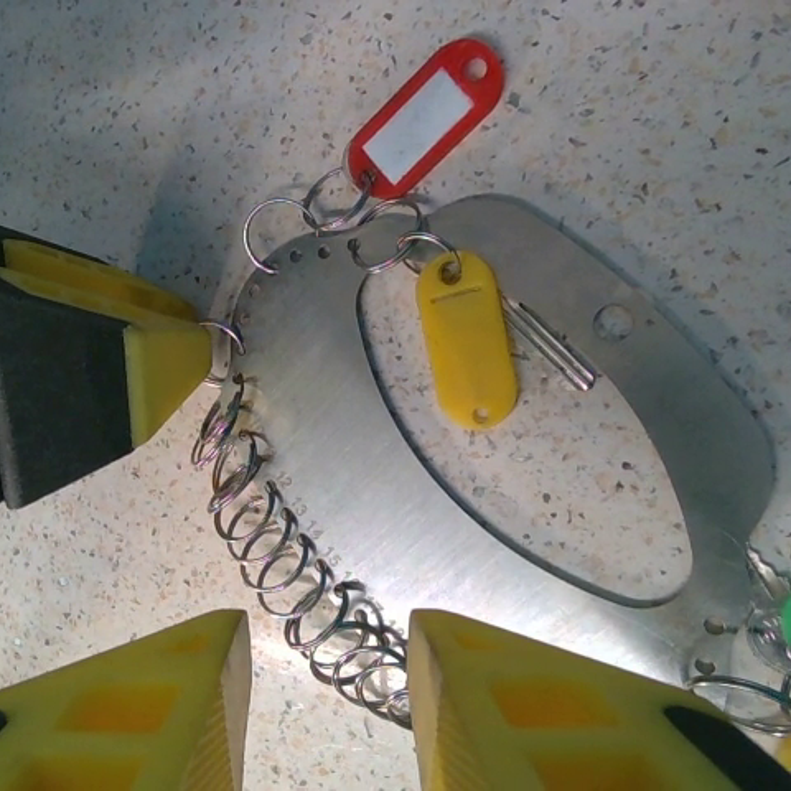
Measuring distance in pixels from the image's bottom edge, which of the red-headed key at 457,86 or the yellow-headed key at 457,292 is closer? -> The yellow-headed key
Suppose the image is a map with north at the top. Is the yellow-headed key at 457,292 north of the red-headed key at 457,86? -> No
